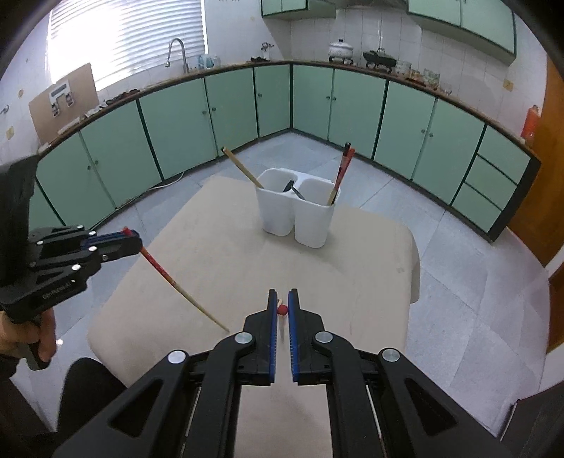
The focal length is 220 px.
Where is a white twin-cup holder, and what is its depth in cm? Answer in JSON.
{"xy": [282, 210], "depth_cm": 39.8}
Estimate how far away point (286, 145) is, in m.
1.851
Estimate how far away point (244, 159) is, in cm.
168.5
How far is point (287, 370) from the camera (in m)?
0.287
